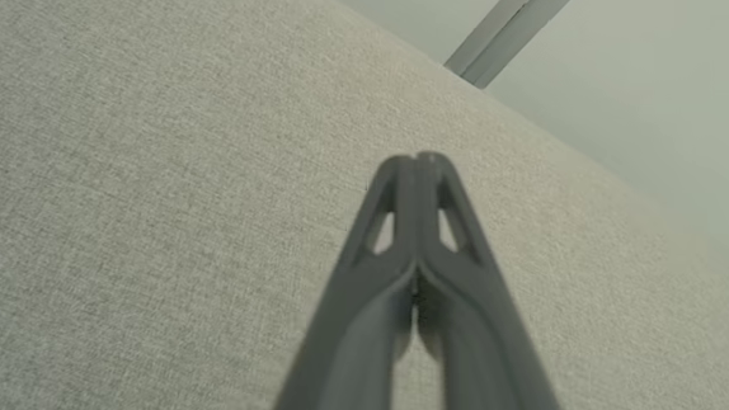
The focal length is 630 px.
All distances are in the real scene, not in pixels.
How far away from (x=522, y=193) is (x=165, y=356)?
27.7 cm

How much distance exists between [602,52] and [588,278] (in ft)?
1.725

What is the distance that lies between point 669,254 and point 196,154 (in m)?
0.418

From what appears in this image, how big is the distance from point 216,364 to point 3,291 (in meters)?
0.074

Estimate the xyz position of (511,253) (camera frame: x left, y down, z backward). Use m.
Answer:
(-0.088, 0.028, -0.369)

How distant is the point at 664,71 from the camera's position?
2.738 ft

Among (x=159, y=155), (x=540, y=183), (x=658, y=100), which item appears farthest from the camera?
(x=658, y=100)

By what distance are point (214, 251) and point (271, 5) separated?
211mm

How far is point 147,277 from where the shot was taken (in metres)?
0.233

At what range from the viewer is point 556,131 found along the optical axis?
36.12 inches

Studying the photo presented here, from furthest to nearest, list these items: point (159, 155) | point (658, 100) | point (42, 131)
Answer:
point (658, 100) > point (159, 155) > point (42, 131)

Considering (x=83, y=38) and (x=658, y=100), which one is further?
(x=658, y=100)

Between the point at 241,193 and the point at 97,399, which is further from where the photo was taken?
the point at 241,193

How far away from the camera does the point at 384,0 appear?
78.2 cm

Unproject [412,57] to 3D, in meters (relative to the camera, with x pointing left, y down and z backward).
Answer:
(-0.040, -0.119, -0.484)

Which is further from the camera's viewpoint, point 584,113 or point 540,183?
point 584,113

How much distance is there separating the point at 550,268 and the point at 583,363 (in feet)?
0.205

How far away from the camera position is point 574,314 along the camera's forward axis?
14.46 inches

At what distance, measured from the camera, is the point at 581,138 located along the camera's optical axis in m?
0.921

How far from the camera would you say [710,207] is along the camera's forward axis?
3.242 ft

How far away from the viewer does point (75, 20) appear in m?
0.287

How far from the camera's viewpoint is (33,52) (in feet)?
0.861

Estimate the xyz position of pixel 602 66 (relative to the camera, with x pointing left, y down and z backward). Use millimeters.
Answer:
(-337, -195, -837)
